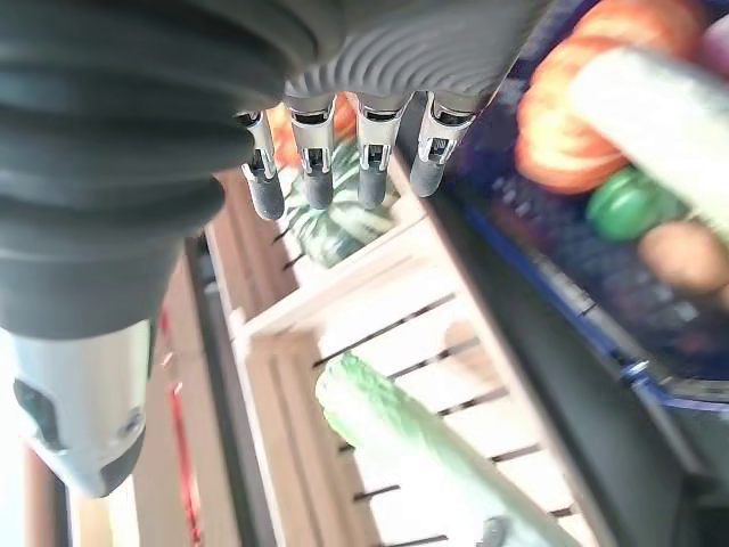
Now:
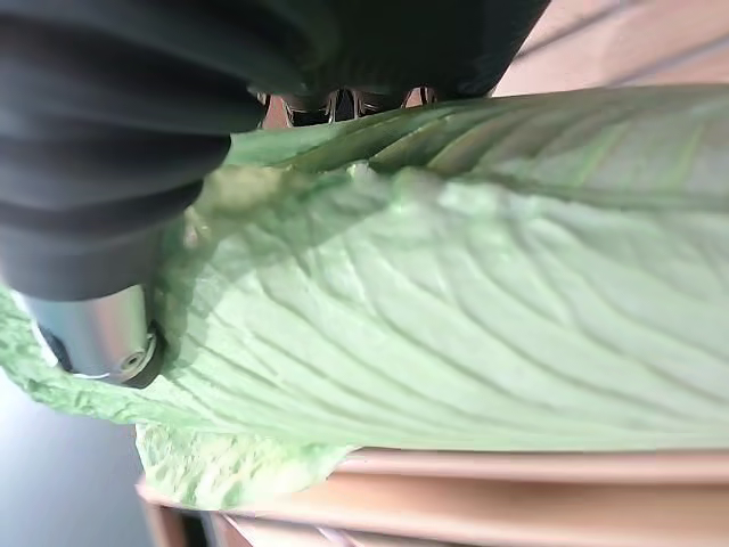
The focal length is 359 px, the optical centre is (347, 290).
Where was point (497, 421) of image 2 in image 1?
out of view
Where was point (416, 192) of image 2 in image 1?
out of view
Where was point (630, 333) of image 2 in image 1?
out of view
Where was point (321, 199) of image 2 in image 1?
out of view
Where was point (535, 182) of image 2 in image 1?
out of view
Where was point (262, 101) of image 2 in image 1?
on the gripper
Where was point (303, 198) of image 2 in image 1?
out of view
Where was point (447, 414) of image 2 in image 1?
out of view
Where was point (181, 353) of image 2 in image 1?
out of view
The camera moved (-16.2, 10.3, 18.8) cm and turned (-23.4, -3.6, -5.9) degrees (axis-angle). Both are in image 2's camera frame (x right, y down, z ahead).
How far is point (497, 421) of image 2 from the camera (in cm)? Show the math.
In image 1: out of view, so can't triangulate
Depth ≈ 7.8 cm
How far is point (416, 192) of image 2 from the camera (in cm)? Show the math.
In image 1: out of view, so can't triangulate
Depth ≈ 6.3 cm
